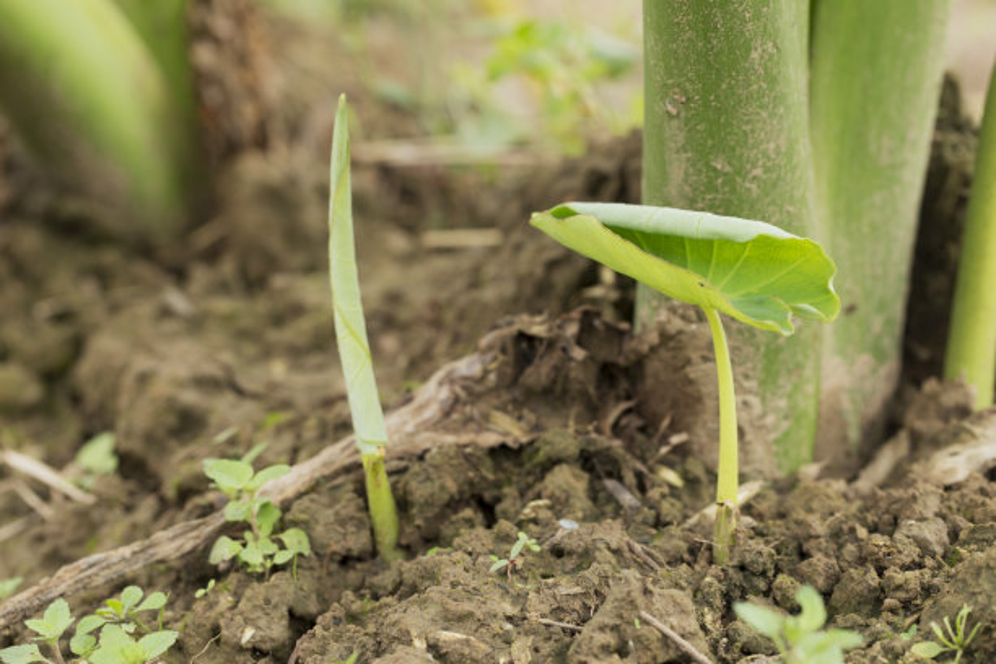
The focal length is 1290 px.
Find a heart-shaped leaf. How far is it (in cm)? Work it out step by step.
Location: (703, 259)
Edges: (534, 214), (837, 298)
Size in the image = √((837 − 534)² + (298 − 214)²) = 314 px
Actual size ≈ 9.1 cm
Depth = focal length × actual size ÷ size in the image = 1290 × 9.1 ÷ 314 = 37.4 cm
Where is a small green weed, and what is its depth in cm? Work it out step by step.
Location: (254, 516)
Edges: (228, 459), (295, 578)
Size in the image = √((295 − 228)² + (578 − 459)²) = 137 px
Actual size ≈ 4.5 cm
Depth = focal length × actual size ÷ size in the image = 1290 × 4.5 ÷ 137 = 42.4 cm
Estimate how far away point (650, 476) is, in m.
0.457
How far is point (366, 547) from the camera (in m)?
0.438
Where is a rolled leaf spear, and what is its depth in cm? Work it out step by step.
Location: (355, 339)
Edges: (339, 98), (388, 560)
Size in the image = √((388 − 339)² + (560 − 98)²) = 465 px
Actual size ≈ 14.9 cm
Depth = focal length × actual size ÷ size in the image = 1290 × 14.9 ÷ 465 = 41.3 cm
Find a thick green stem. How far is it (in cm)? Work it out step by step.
Location: (725, 446)
Edges: (715, 310), (728, 560)
Size in the image = √((728 − 715)² + (560 − 310)²) = 250 px
Actual size ≈ 7.8 cm
Depth = focal length × actual size ÷ size in the image = 1290 × 7.8 ÷ 250 = 40.2 cm
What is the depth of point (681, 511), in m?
0.440
